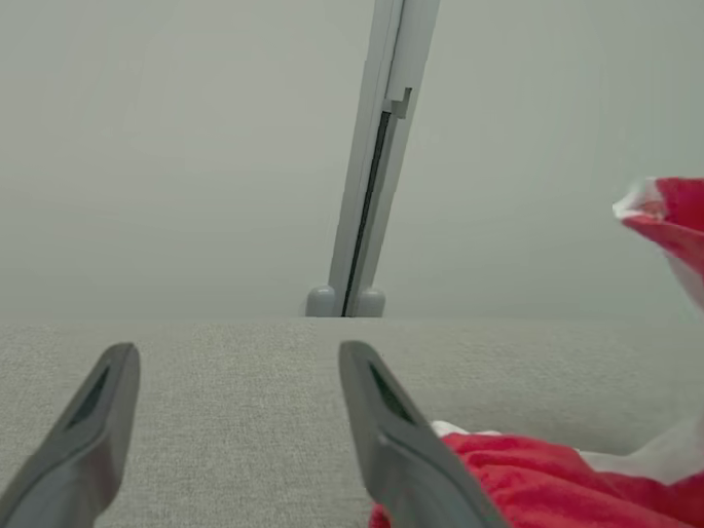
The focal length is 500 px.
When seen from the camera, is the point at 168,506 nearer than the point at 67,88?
Yes

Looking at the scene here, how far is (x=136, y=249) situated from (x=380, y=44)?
384mm

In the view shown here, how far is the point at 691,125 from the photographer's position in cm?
75.8

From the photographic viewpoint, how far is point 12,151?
1.778 ft

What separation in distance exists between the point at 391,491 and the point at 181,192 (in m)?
0.597

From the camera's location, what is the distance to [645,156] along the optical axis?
0.763 m

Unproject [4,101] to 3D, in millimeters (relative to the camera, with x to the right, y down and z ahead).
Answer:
(-385, -187, 520)

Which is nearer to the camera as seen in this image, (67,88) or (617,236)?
(67,88)

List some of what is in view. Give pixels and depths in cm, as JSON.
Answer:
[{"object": "metal post", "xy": [380, 123], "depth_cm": 66.8}]

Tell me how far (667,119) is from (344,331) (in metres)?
0.591

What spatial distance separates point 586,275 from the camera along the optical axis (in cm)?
82.9

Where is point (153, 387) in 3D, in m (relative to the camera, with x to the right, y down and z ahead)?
(-0.111, 0.070, 0.266)

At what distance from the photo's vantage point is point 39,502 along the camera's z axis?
0.058 meters

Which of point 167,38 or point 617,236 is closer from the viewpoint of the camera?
point 167,38

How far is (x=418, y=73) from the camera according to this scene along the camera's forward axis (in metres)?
0.640

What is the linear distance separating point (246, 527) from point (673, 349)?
379 millimetres

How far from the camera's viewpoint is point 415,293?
2.544ft

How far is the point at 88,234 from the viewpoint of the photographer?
0.605m
